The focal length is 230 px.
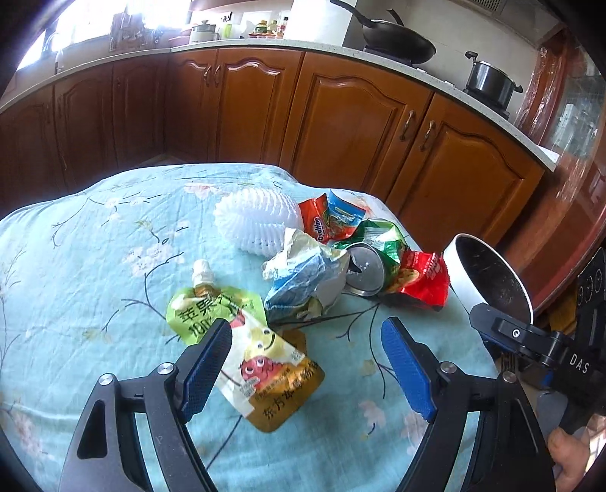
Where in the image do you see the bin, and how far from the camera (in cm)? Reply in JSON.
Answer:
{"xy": [459, 280], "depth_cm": 25.5}

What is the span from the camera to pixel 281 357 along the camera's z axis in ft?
0.411

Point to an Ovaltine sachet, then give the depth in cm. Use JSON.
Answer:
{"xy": [316, 221], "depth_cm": 24.3}

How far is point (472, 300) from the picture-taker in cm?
23.5

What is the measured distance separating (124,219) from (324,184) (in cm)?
74.9

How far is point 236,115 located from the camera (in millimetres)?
840

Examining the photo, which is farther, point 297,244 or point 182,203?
point 182,203

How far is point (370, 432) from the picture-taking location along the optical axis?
0.132m

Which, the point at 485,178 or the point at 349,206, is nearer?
the point at 349,206

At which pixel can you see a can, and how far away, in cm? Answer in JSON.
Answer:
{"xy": [363, 273], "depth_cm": 20.9}

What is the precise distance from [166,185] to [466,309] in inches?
17.20

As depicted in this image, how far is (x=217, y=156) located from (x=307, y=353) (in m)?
1.123

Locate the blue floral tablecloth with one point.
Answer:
(95, 265)

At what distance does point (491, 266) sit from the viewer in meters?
0.345

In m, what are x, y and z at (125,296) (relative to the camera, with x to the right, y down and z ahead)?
(-0.160, 0.033, 0.158)

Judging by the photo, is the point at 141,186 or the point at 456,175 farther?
the point at 456,175

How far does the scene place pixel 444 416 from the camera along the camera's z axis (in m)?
0.048

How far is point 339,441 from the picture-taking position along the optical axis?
0.125 m

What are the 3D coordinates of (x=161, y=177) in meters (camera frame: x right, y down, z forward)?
(-0.286, -0.162, 0.375)

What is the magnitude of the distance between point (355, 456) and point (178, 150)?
149.6cm

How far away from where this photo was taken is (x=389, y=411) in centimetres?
14.6

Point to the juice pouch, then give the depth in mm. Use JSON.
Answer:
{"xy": [250, 341], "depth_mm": 134}
